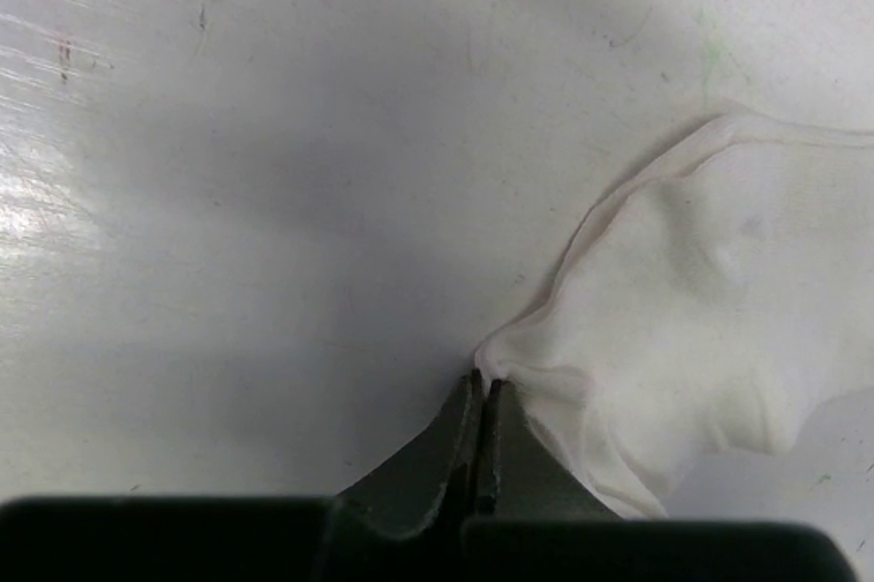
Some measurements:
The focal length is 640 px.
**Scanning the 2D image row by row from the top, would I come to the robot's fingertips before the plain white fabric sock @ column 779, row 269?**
No.

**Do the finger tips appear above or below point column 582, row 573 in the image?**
In the image, the finger tips are above point column 582, row 573.

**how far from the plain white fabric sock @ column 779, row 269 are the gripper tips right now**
Estimated at 9.2 centimeters.

